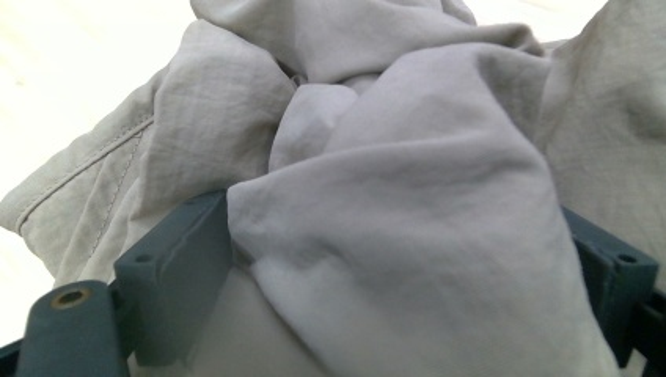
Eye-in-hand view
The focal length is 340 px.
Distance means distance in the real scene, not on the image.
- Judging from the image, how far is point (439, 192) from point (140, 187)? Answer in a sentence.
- Going straight from point (439, 192) to point (140, 187) covers 7.2 cm.
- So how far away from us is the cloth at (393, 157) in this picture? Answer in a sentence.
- Along the camera's viewing axis, the cloth at (393, 157) is 6.4 cm out.
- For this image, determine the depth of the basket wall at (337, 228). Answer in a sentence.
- I can't tell, because I don't see any basket wall.
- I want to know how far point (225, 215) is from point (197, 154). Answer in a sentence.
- distance from point (225, 215) to point (197, 154) is roughly 1.7 cm
